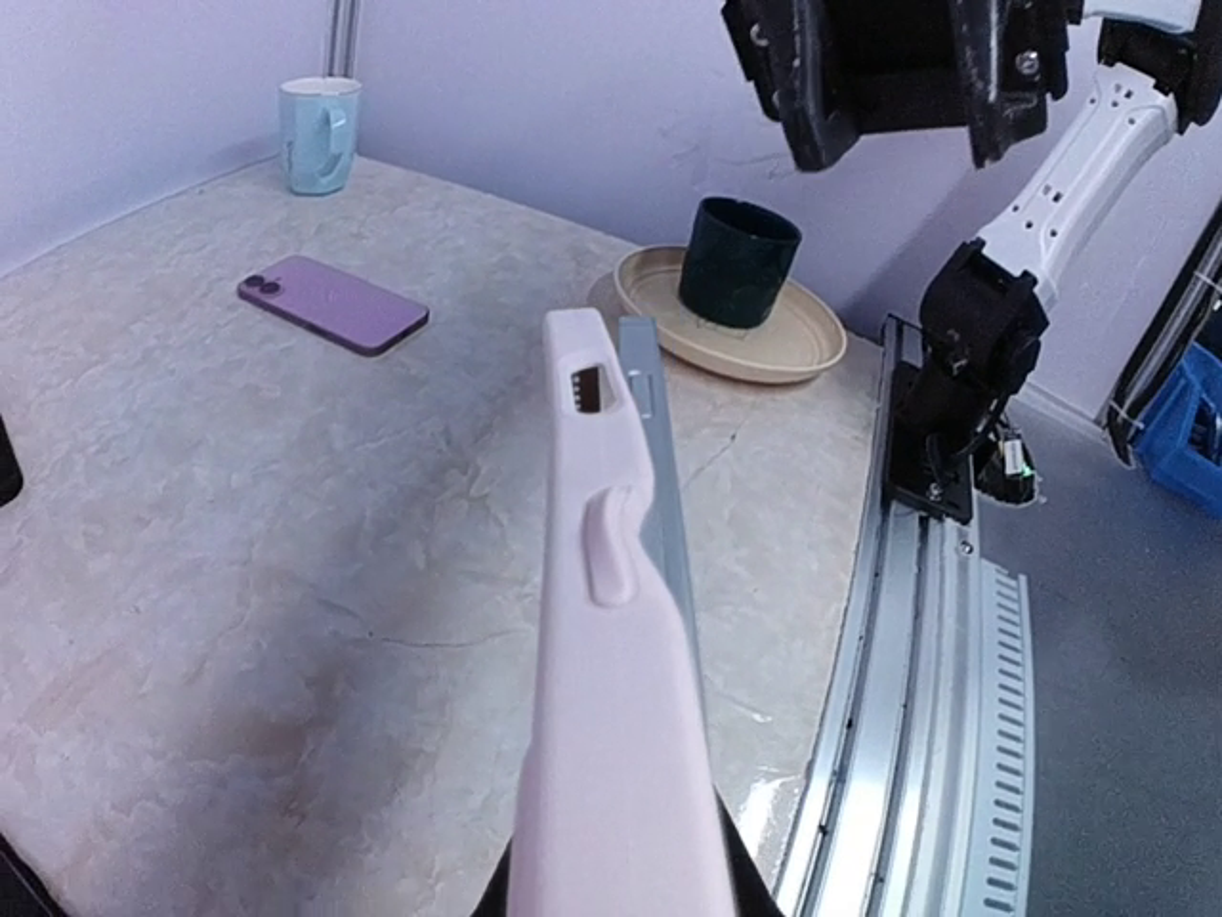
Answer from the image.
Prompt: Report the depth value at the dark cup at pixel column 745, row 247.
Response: 19.6 inches from the camera.

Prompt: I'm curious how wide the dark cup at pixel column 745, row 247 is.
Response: Probably around 3.2 inches.

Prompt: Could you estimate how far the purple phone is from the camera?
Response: Looks like 17.8 inches.

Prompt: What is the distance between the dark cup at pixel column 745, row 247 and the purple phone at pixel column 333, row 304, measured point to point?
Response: Around 12.3 inches.

